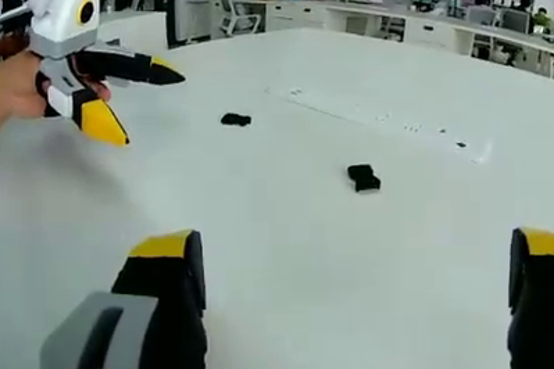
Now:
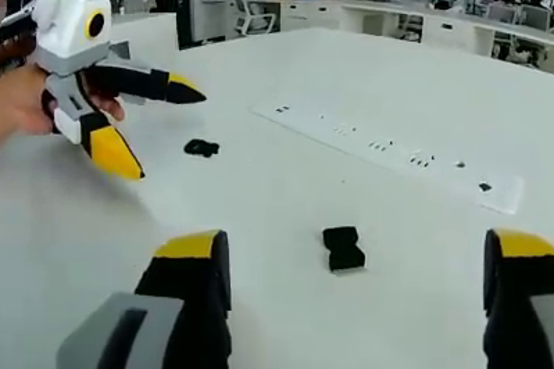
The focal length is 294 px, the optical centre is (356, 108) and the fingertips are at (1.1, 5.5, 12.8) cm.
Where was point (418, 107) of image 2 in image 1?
[408, 94]
